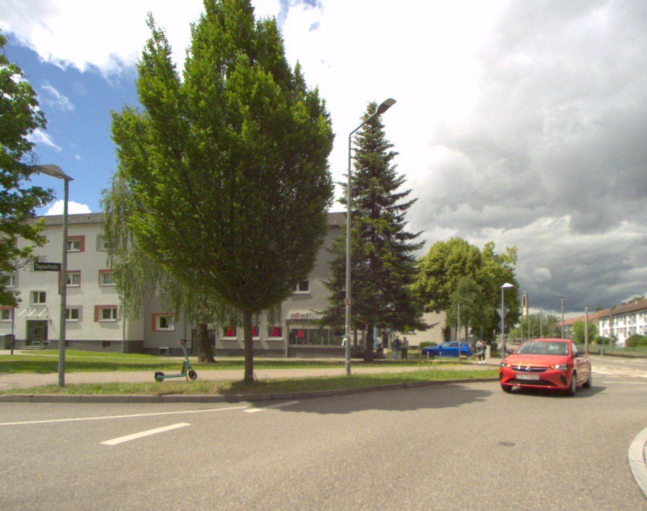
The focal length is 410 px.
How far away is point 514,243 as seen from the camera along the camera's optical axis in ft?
204

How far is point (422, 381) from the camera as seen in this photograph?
37.0 ft

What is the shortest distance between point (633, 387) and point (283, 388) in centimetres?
1012

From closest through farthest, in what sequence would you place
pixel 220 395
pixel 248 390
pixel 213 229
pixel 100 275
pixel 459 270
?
pixel 213 229, pixel 220 395, pixel 248 390, pixel 100 275, pixel 459 270

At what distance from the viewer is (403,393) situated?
9.79 meters

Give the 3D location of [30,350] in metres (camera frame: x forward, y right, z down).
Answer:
(30.48, -21.76, 7.15)

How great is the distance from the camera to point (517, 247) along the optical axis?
6136cm

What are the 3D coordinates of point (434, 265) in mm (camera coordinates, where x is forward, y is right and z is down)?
(46660, 12881, 1255)

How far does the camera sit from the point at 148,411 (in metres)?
8.21

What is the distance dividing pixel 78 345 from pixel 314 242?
29377mm

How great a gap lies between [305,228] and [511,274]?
194 feet

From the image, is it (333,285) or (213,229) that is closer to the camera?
(213,229)

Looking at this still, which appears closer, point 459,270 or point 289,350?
point 289,350

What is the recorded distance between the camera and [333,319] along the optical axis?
78.6 feet

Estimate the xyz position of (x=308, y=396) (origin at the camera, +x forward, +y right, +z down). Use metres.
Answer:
(9.57, -0.35, 3.44)

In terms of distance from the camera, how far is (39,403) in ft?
27.4

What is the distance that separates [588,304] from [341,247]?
45241 mm

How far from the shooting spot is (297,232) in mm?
9856

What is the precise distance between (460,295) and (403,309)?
2061 cm

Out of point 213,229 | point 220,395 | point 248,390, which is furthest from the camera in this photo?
point 248,390

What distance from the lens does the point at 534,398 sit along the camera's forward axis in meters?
8.78

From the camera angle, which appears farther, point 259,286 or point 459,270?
point 459,270

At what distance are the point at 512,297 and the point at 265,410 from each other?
5948 centimetres
